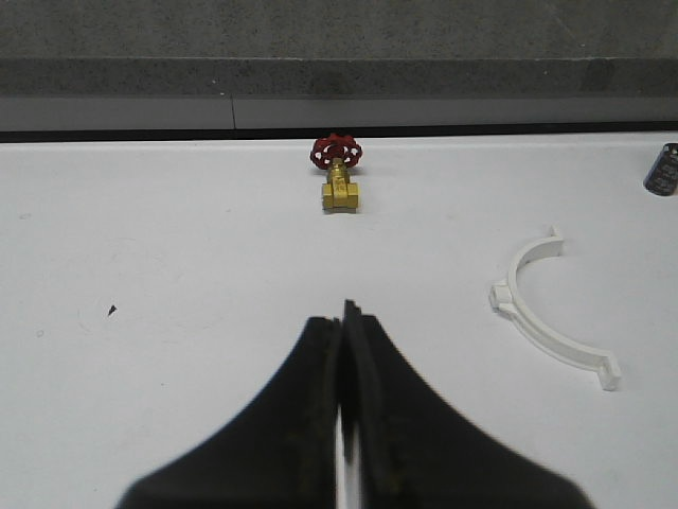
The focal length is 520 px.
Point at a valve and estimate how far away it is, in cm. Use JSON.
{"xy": [335, 153], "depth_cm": 51.5}
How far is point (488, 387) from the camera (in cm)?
37.0
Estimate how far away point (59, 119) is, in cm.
55.5
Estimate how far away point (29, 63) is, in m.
0.495
